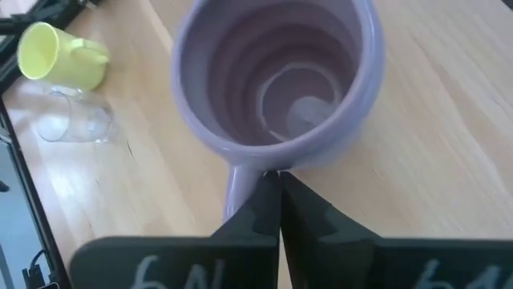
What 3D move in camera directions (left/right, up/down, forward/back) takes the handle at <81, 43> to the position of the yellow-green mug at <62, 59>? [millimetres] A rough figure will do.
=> Left: 20 millimetres, then down: 28 millimetres, then back: 11 millimetres.
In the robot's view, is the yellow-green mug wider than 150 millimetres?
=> No.
